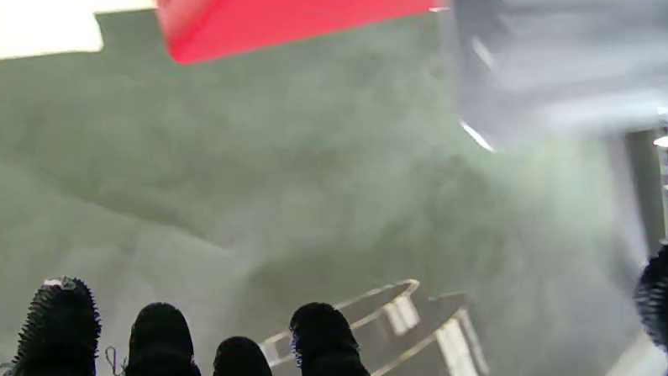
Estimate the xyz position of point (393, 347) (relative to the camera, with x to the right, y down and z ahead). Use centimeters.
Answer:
(9.5, 26.2, 76.6)

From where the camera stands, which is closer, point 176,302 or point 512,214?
point 176,302

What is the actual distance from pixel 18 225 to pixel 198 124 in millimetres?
252

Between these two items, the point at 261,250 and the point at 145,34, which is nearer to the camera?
the point at 145,34

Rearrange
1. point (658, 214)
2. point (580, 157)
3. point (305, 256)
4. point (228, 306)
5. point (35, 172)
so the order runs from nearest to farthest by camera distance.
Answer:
point (35, 172), point (228, 306), point (305, 256), point (580, 157), point (658, 214)

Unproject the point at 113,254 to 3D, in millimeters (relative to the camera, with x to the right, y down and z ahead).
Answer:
(-266, 80, 518)

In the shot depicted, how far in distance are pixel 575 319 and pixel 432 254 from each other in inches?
19.72

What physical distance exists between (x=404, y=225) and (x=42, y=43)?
2.010 feet

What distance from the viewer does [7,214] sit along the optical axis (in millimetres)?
451

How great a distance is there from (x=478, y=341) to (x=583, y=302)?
407 mm

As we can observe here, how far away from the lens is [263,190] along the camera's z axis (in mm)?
666

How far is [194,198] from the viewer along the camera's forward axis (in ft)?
1.950

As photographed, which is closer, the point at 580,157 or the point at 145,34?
the point at 145,34

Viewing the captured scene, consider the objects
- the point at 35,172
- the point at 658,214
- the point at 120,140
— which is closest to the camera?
the point at 35,172

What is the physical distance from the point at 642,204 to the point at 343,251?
3.463ft

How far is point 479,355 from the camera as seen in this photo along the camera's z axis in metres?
0.897

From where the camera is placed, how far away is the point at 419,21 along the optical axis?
2.689 ft

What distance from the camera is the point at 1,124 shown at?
0.453 m

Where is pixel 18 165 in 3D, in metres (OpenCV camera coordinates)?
(-0.346, -0.026, 0.461)

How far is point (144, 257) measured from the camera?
54.1 centimetres

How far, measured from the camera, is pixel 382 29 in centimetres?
77.9

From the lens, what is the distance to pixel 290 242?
2.251ft

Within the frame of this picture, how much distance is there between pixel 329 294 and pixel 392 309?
0.416 ft
